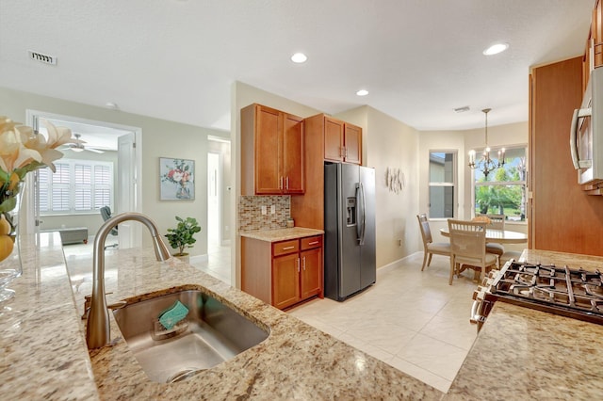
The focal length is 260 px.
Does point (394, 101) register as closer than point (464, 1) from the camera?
No

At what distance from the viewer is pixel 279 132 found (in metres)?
3.19

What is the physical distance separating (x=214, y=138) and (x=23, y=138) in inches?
197

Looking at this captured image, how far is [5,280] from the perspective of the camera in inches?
29.6

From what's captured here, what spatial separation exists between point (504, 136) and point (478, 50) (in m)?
3.49

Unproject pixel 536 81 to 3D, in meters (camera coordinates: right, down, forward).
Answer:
(2.28, -1.15, 2.50)

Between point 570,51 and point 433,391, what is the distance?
340 centimetres

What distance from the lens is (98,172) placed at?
7922 mm

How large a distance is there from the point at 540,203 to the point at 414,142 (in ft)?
11.1

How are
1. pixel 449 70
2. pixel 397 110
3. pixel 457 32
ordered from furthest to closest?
pixel 397 110
pixel 449 70
pixel 457 32

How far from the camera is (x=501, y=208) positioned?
5262mm

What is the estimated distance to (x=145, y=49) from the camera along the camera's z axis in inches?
97.3

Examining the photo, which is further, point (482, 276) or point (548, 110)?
point (482, 276)

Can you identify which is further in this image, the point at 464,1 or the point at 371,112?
the point at 371,112

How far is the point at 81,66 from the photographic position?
2.76m

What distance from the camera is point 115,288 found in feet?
3.68

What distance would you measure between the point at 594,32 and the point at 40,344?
2678 millimetres

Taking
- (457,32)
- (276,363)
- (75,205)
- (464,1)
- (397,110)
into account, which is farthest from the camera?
(75,205)

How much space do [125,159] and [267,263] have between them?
3469 millimetres

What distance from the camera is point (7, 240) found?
2.35 ft

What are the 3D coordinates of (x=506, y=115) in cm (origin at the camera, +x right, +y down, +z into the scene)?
(363, -151, 456)

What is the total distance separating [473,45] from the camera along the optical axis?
247 centimetres

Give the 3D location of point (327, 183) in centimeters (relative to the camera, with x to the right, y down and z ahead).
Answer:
(33, -22, 326)
